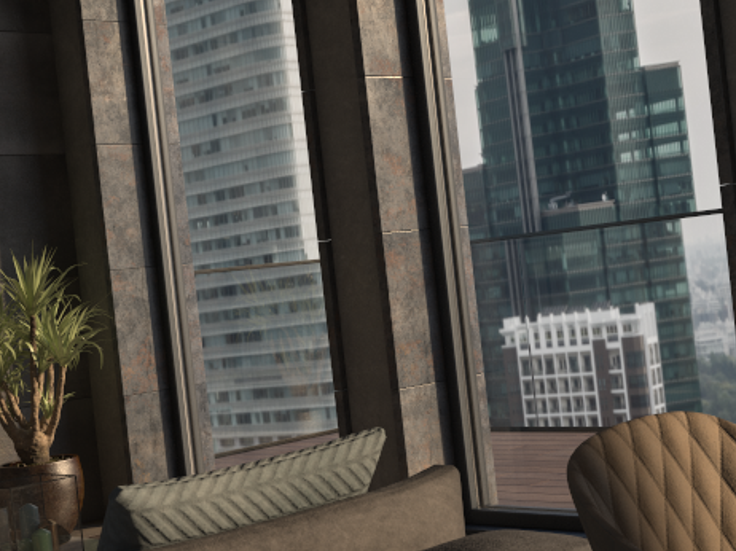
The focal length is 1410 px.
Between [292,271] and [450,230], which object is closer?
[450,230]

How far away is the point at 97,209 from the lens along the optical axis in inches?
269

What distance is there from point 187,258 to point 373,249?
64.4 inches

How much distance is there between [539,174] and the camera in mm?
5159

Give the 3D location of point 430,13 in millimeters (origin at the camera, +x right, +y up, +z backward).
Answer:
(248, 1026, -5505)

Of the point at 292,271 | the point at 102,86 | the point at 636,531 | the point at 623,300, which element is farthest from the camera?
the point at 102,86

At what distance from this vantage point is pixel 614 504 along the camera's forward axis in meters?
1.55

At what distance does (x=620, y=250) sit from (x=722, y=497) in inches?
128

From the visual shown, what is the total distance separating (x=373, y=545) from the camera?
228 centimetres

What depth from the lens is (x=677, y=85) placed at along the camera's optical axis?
467cm

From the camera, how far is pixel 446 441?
5523 mm

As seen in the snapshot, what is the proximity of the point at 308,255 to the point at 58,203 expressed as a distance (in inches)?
60.4

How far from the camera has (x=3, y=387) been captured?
21.0 feet

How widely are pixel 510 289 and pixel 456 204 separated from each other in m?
0.42

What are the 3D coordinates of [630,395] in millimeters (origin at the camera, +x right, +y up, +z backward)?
(928, -426, -4930)

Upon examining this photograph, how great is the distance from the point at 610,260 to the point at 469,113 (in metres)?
0.87

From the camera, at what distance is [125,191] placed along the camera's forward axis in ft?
22.6

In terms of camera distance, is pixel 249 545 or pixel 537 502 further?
pixel 537 502

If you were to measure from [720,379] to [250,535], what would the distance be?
283 centimetres

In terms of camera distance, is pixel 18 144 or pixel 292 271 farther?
pixel 18 144

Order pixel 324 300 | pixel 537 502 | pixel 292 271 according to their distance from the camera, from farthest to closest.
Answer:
pixel 292 271 > pixel 324 300 > pixel 537 502

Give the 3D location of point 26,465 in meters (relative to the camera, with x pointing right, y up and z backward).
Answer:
(-1.51, -0.84, -6.38)

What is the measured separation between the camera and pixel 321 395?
6.19 metres
